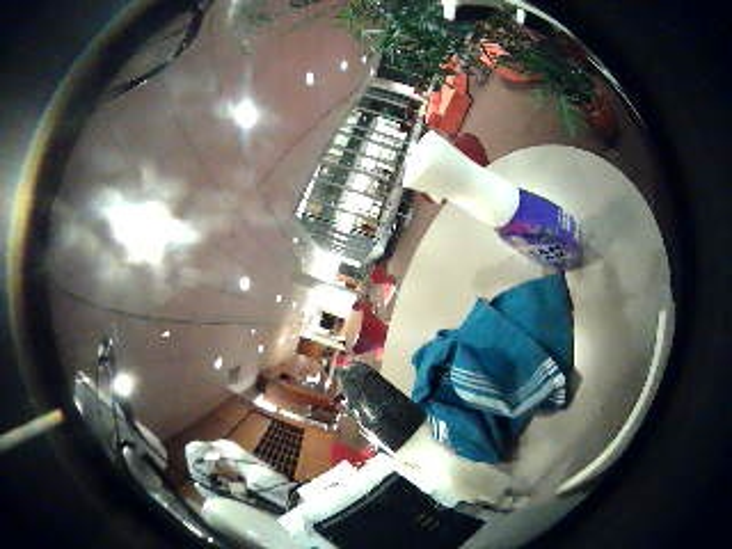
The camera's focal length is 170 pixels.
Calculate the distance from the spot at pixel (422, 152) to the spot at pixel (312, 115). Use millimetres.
Estimated: 4433 millimetres.

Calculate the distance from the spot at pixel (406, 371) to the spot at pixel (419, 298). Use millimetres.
Estimated: 269 millimetres.

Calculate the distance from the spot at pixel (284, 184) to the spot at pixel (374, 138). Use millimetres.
Estimated: 3485 millimetres.

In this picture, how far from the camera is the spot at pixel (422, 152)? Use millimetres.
129 millimetres from the camera.

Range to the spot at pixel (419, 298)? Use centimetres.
Somewhere near 64 centimetres.

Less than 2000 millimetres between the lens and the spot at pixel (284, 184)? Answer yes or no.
no

